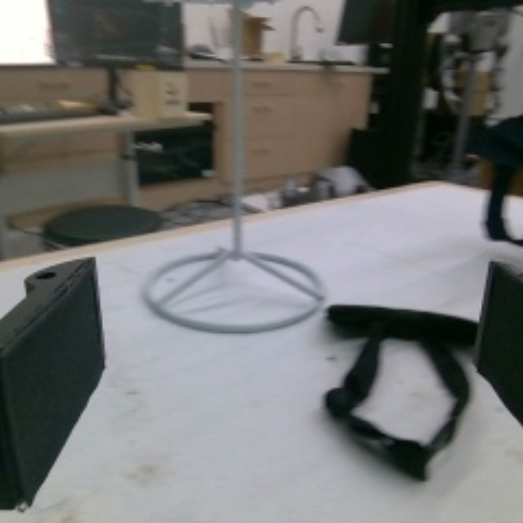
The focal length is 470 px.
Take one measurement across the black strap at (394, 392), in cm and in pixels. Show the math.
True size ≈ 6.4 cm
Edges: (340, 386), (467, 400)
Apparent size = sqrt((467 - 340)^2 + (400 - 386)^2) = 128 px
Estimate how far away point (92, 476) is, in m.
0.20
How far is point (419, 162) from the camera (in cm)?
367.5
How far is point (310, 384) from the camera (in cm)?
25.7
